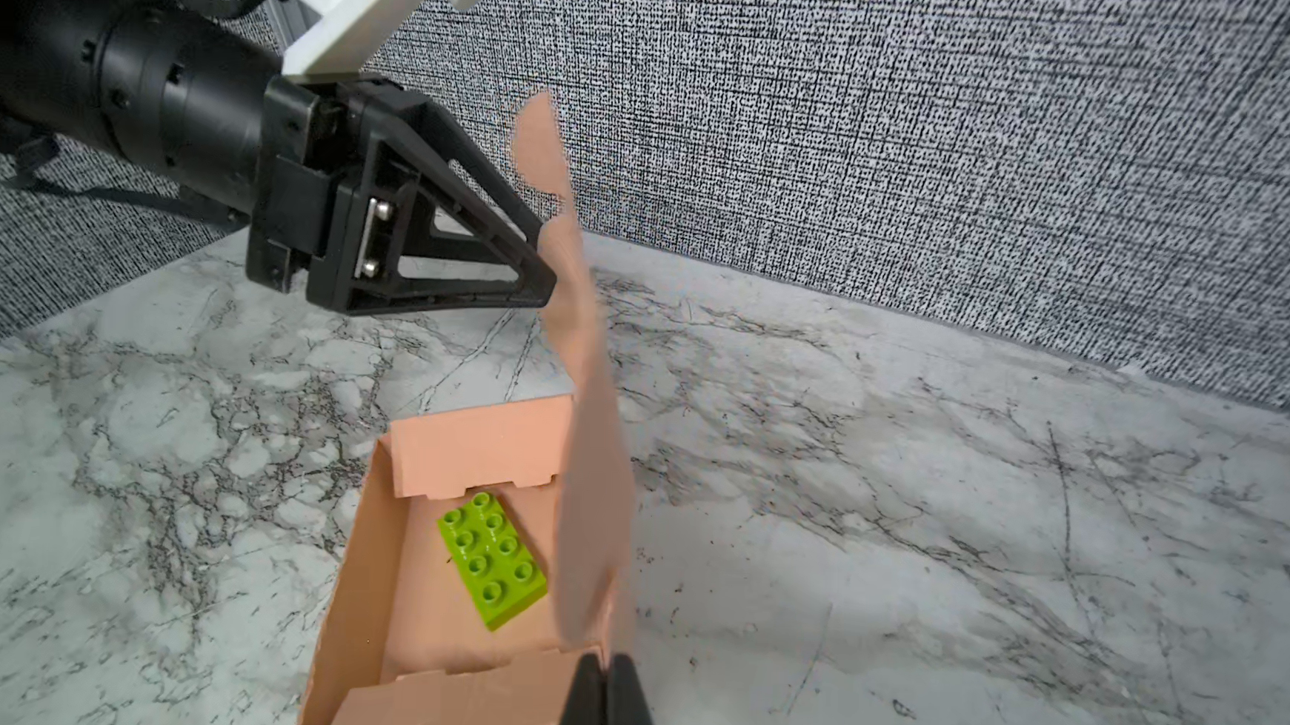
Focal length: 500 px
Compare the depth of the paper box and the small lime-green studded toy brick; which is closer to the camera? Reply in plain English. The paper box, it seems.
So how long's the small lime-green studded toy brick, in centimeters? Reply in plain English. Around 6.1 cm, longest side.
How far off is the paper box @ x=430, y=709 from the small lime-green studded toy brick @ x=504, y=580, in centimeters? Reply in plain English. They're about 5.6 cm apart.
